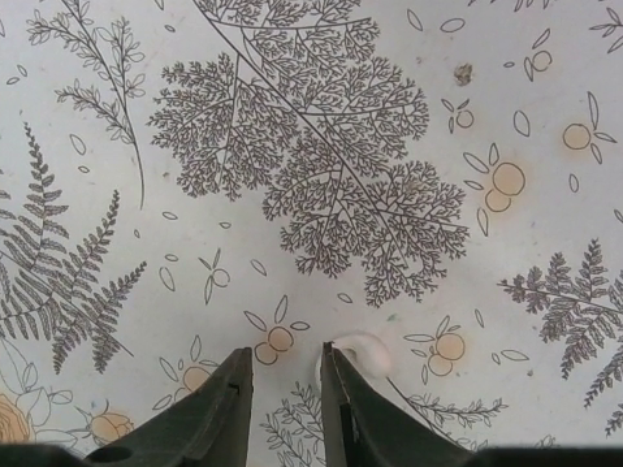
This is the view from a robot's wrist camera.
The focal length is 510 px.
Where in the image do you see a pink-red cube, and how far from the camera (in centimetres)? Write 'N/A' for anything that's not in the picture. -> N/A
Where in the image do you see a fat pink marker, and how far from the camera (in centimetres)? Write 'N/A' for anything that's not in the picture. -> N/A
